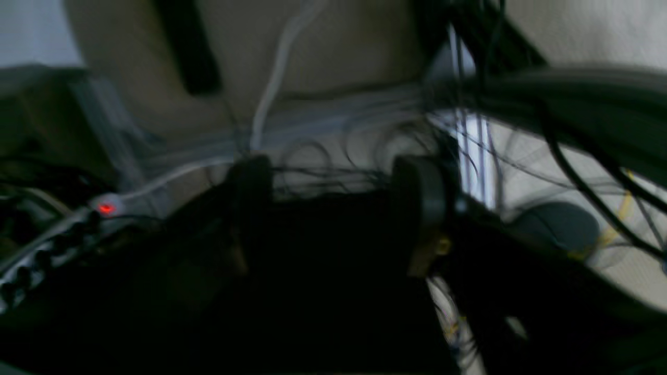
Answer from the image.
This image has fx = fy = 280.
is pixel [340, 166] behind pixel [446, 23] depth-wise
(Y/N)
Y
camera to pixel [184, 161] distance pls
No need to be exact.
73 centimetres
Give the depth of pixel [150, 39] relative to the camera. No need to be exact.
67 centimetres
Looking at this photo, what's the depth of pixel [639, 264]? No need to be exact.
70 centimetres
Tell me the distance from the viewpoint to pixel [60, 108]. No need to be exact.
67 centimetres
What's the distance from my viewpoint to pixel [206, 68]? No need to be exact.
68 centimetres
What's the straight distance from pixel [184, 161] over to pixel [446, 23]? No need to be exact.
69 centimetres
